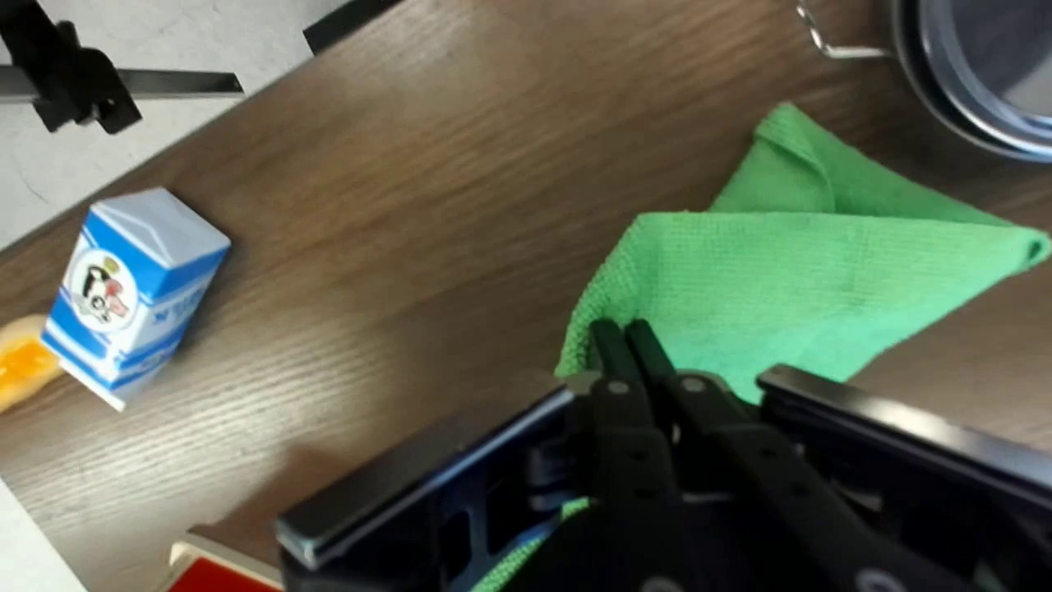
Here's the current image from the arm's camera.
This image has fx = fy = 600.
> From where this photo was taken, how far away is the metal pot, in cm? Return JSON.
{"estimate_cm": 18.5}
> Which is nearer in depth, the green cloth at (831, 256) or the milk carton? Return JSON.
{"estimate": "green cloth"}
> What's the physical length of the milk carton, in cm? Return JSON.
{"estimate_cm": 9.4}
